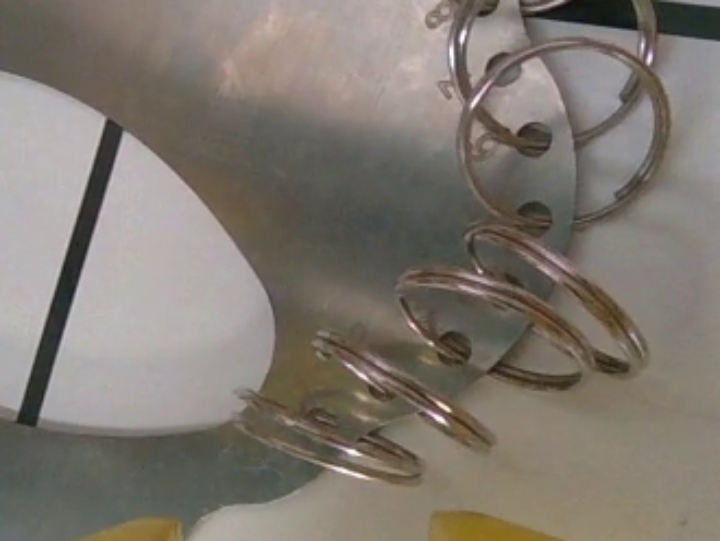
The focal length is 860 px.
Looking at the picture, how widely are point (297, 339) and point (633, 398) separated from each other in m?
0.042

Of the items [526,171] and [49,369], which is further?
[49,369]

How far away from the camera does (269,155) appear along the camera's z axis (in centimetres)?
11.9

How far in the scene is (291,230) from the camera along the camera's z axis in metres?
0.116

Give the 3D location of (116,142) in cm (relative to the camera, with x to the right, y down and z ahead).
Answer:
(-3.7, -1.9, 12.8)

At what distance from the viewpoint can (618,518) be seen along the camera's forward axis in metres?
0.098

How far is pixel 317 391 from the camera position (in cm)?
11.2

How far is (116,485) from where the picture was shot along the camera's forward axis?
12.0cm

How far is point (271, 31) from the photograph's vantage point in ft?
0.397

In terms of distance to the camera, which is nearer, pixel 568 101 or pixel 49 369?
pixel 568 101

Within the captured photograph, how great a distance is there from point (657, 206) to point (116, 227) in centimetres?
7.4

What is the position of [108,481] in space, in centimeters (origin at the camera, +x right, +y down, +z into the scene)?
(-3.6, 3.0, 12.1)

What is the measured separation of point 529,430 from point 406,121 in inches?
1.63

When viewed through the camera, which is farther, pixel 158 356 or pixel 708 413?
pixel 158 356

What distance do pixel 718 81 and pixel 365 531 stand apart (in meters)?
0.067

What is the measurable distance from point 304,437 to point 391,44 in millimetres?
53

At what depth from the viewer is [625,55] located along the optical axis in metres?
0.103

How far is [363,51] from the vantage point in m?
0.115

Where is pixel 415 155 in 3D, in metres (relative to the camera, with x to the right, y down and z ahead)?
(0.007, -0.015, 0.111)

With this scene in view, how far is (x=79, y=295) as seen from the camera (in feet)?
0.416
